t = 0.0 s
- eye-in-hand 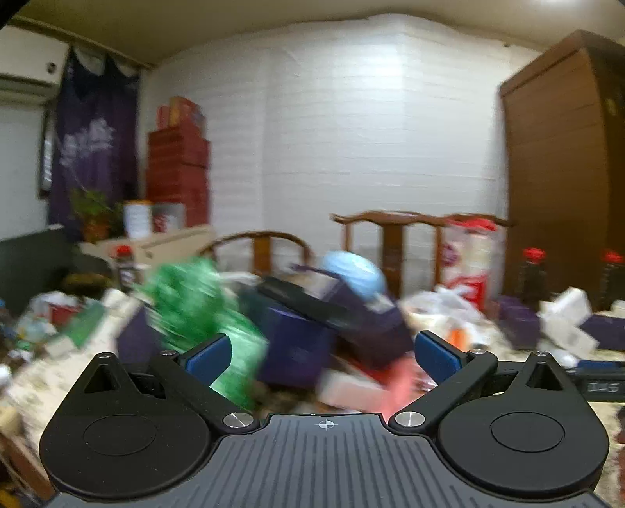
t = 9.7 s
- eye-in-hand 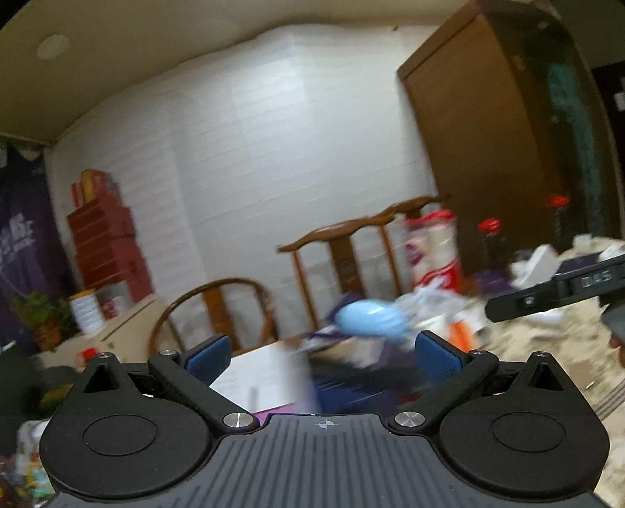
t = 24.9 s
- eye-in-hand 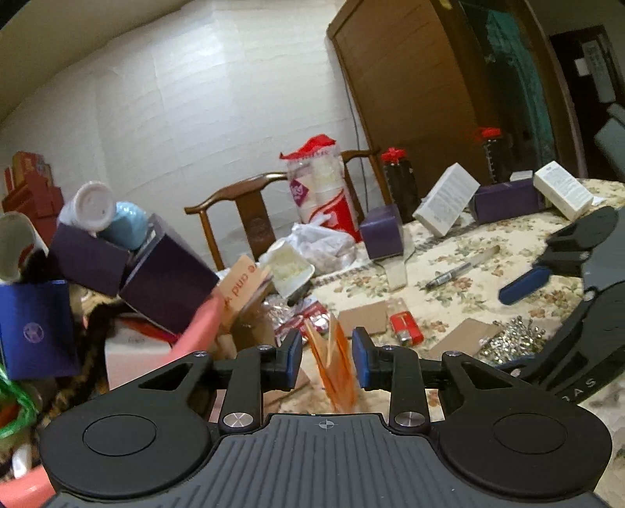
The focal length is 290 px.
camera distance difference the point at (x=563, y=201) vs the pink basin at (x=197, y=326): 6.9 inches
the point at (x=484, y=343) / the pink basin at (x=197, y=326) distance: 8.7 inches
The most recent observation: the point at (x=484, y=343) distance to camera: 8.3 inches
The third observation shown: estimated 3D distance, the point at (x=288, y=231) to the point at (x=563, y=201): 51.2 inches
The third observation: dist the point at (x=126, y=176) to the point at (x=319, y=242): 52.9 inches
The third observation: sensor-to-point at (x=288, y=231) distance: 59.6 inches
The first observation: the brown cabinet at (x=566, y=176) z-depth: 35.8 inches
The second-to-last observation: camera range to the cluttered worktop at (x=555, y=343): 15.3 inches
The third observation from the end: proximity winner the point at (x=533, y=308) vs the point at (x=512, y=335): The point at (x=512, y=335)
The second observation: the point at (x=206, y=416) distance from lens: 2.4 inches
